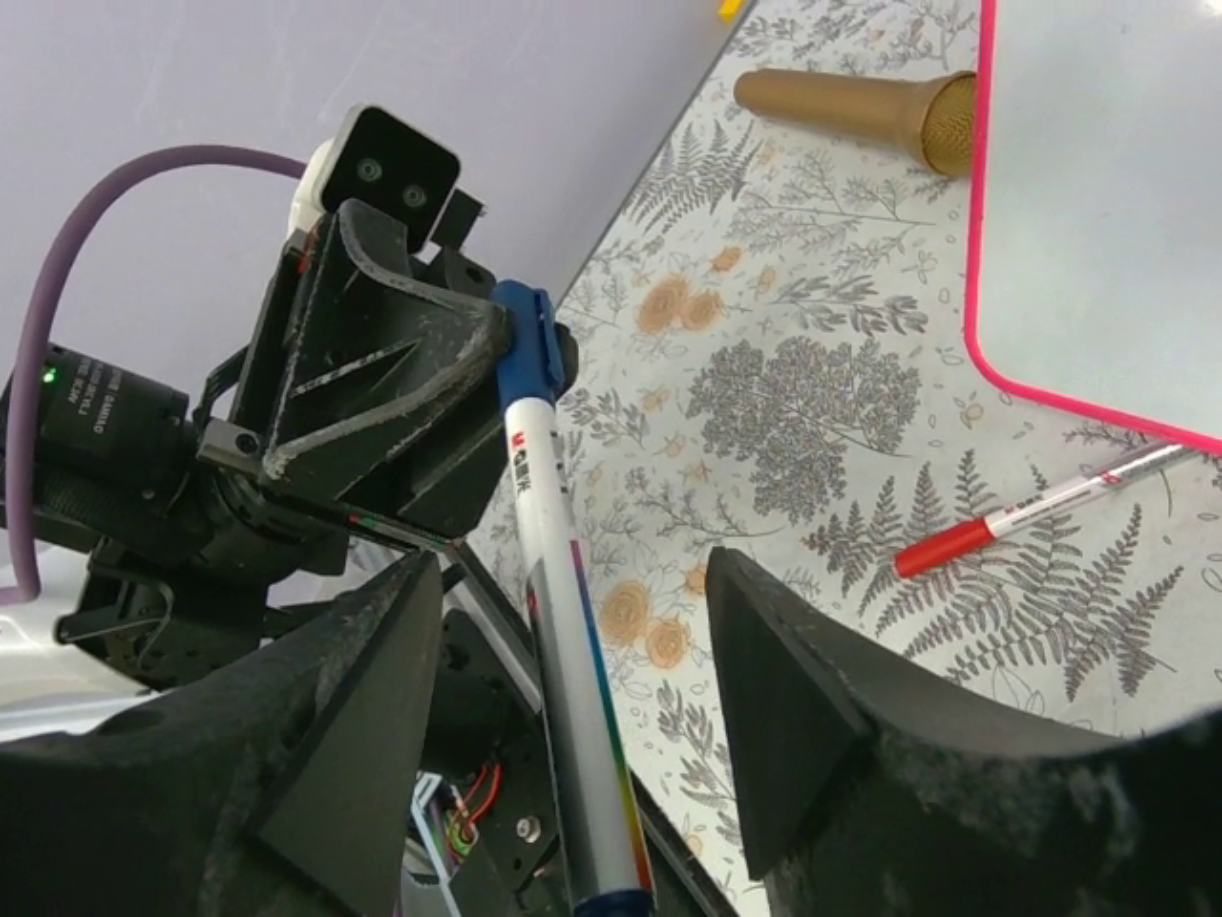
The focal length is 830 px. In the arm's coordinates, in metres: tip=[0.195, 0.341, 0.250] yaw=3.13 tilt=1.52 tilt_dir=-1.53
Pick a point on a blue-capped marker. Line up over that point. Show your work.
Blue-capped marker: at (600, 830)
Where the gripper would land: (1069, 802)
Offset right in the image ~ 0.019 m (as if seen from straight overhead; perspective puts the point's pixel left of the landing spot)
Offset up in the image ~ -0.050 m
Image right, in the arm's axes = (cos(yaw), sin(yaw)) = (cos(3.13), sin(3.13)) = (-1.000, 0.012)
Image up, in the arm's axes = (-sin(yaw), cos(yaw)) = (-0.012, -1.000)
Move = offset right * image right + offset up * image up = 0.019 * (-1.000, 0.012) + (-0.050) * (-0.012, -1.000) = (-0.018, 0.050) m
Goal = tip + move = (0.195, 0.341) + (-0.018, 0.050) = (0.177, 0.391) m
Distance to move = sqrt((-0.018)**2 + 0.050**2) = 0.053 m
Lined up before moving (within 0.02 m)? 0.053 >= 0.02, so no
